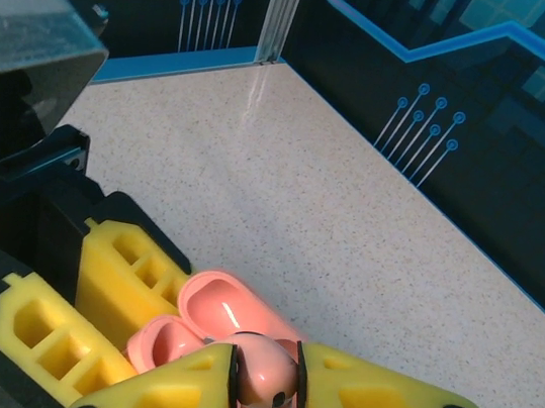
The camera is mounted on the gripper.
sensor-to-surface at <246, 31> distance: 814 mm
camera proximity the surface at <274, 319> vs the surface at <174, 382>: the surface at <174, 382>
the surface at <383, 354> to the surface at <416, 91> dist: 427 mm
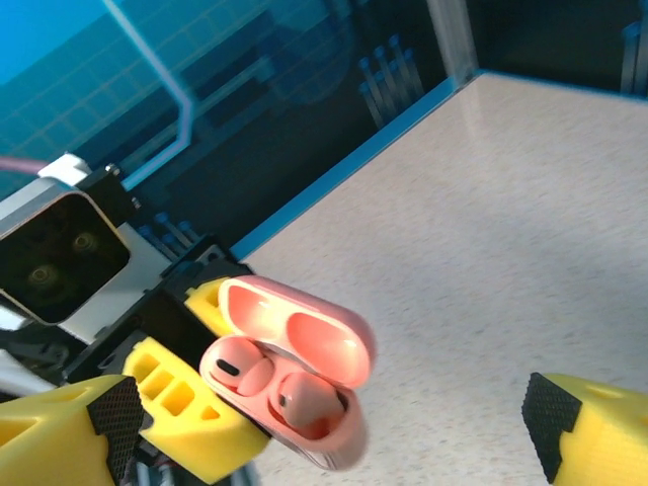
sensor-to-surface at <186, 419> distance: 127 mm
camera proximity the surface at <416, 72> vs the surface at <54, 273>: the surface at <54, 273>
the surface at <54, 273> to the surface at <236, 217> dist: 627 mm
